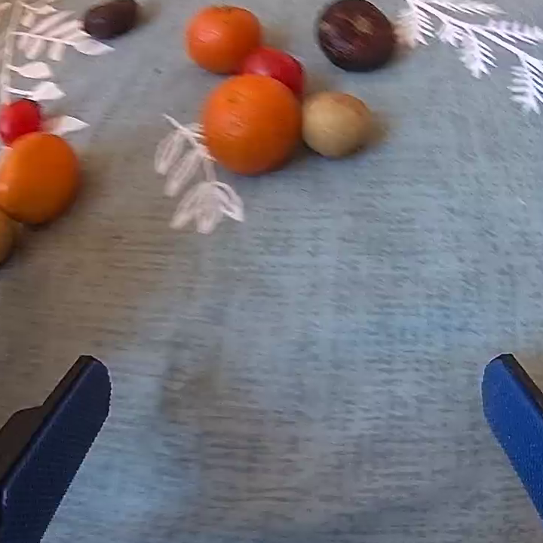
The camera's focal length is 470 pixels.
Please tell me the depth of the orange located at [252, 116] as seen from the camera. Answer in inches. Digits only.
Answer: 6.5
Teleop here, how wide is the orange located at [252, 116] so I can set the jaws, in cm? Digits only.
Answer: 3.7
